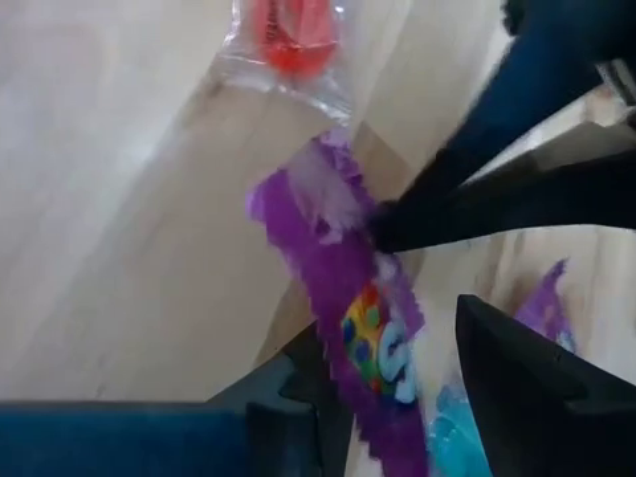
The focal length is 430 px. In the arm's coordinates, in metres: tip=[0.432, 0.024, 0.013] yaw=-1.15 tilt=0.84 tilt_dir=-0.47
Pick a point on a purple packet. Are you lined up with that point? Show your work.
Purple packet: pixel (309, 190)
Spot straight below the gripper: (353, 315)
Gap right in the picture ≈ -0.017 m
Gap up in the picture ≈ 0.035 m
Picture right, in the arm's axes = (cos(yaw), sin(yaw)) = (cos(-1.15), sin(-1.15)) = (0.408, -0.913)
Picture up, in the arm's axes = (-sin(yaw), cos(yaw)) = (0.913, 0.408)
Move = gap right * picture right + gap up * picture up = -0.017 * (0.408, -0.913) + 0.035 * (0.913, 0.408) = (0.025, 0.030) m
Goal = tip + move = (0.432, 0.024) + (0.025, 0.030) = (0.457, 0.054) m
Length of the move = sqrt(0.025^2 + 0.030^2) = 0.039 m
Lined up (within 0.02 m)? 0.039 >= 0.02, so no
